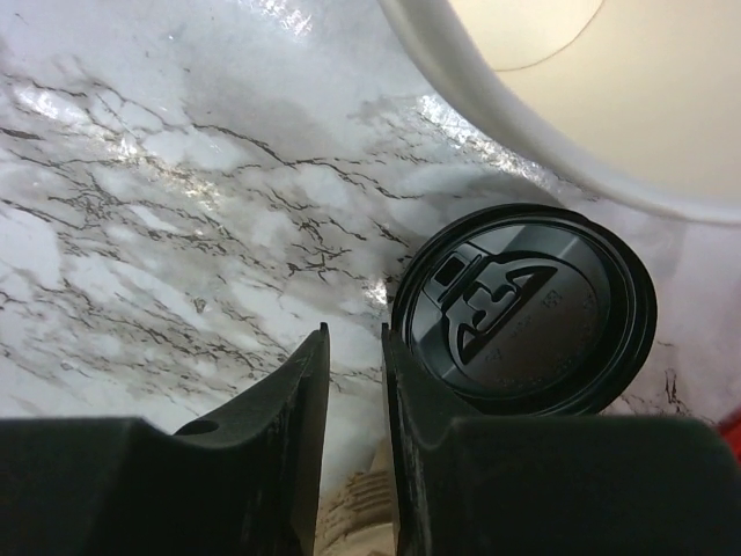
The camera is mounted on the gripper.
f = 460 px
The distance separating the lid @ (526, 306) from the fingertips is 0.07 metres.
